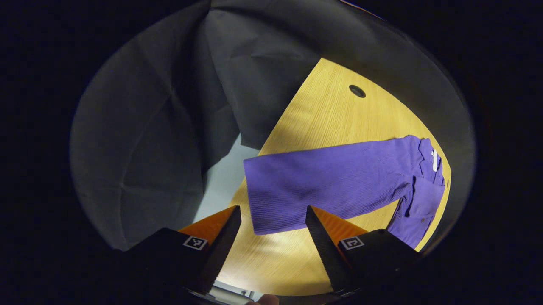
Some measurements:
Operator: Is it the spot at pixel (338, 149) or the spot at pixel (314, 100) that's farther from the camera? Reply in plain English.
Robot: The farther one is the spot at pixel (314, 100).
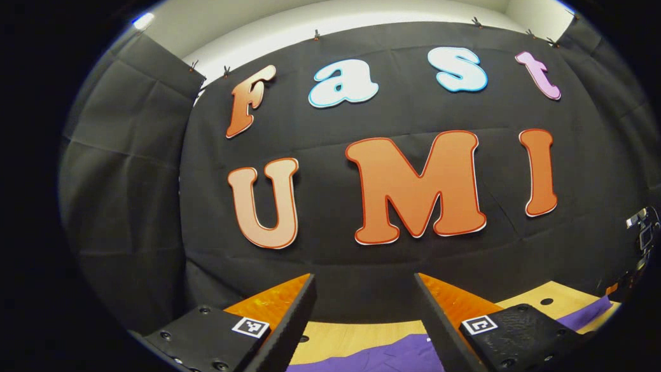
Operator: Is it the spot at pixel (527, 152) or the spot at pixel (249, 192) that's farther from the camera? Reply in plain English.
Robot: The farther one is the spot at pixel (249, 192).
